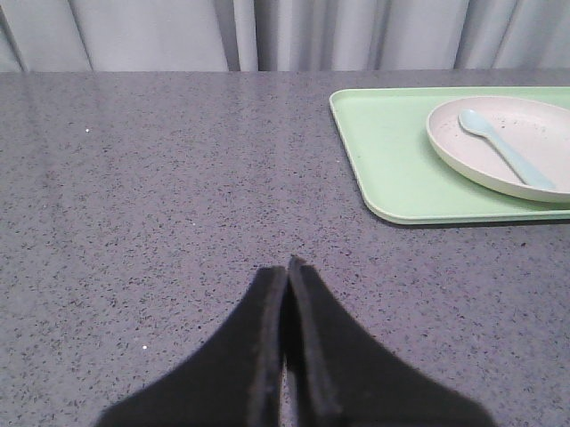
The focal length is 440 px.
> Which is closer to the camera if you compare the point at (x=268, y=136) and the point at (x=306, y=355)? Tell me briefly.
The point at (x=306, y=355).
> Range to the point at (x=154, y=157)? Tell me briefly.
Approximately 462 mm.
> Tell me how far it is between the point at (x=253, y=119) and the point at (x=441, y=242). Tell me briefly.
It comes to 272 mm.
> Taking 1300 mm as the threshold, is the point at (x=253, y=119) beyond it from the camera?
No
> Say which is nearer to the lens: the point at (x=349, y=327) or the point at (x=441, y=242). Tell me briefly.
Closer: the point at (x=349, y=327)
> Tell me how far into the scene the point at (x=90, y=154) sits, measured from the camera. Tell me briefly.
462 mm.
